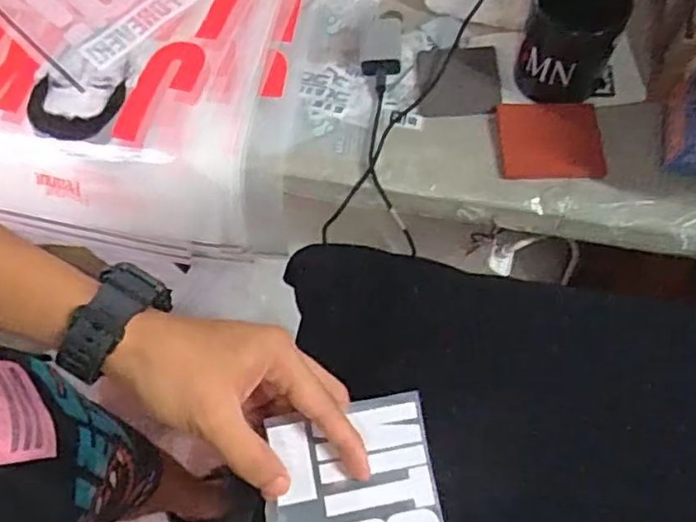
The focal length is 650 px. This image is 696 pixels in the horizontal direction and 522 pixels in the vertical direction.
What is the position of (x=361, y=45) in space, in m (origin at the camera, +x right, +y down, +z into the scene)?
(0.014, -0.220, 0.662)

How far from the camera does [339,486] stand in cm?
35.5

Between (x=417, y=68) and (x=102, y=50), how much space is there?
32.1 centimetres

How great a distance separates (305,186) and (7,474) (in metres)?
0.336

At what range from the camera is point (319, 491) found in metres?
0.354

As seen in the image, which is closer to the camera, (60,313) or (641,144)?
(60,313)

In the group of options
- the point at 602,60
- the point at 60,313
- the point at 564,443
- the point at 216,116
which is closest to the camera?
the point at 60,313

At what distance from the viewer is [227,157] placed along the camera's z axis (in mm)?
611

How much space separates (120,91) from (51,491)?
0.375 metres

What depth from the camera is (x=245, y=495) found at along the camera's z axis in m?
1.113

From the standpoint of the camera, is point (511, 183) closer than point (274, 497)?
No

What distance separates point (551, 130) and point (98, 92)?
0.439 metres

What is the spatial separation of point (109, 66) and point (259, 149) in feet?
0.624

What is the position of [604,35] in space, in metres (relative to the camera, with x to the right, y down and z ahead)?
(0.212, -0.187, 0.539)

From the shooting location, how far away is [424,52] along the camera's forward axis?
2.139 feet

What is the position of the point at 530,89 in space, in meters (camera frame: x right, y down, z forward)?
(0.169, -0.159, 0.603)

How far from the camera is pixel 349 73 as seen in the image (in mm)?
643

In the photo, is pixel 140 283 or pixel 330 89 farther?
pixel 330 89

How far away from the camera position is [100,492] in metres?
0.598

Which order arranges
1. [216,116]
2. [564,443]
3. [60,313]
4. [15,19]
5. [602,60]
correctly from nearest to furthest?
[60,313] < [564,443] < [602,60] < [216,116] < [15,19]

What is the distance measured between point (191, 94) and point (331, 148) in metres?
0.151

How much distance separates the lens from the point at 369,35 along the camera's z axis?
0.664 meters

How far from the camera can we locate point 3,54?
26.27 inches
